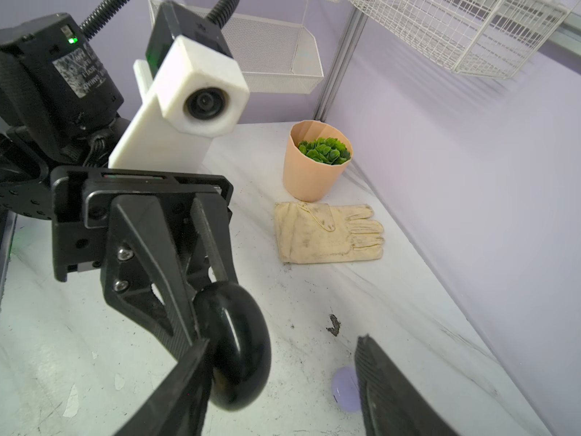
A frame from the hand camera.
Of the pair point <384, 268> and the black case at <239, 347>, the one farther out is point <384, 268>.
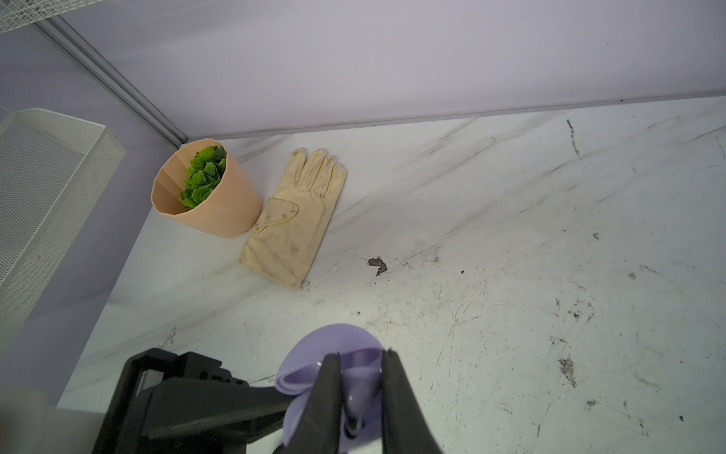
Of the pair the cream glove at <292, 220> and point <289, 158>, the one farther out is point <289, 158>.
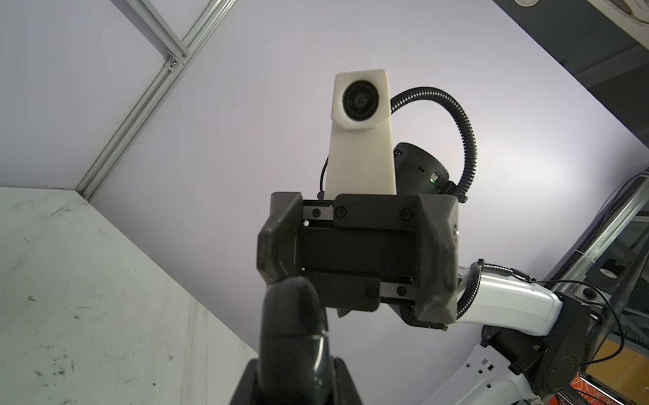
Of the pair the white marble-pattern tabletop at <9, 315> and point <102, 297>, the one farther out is point <102, 297>.
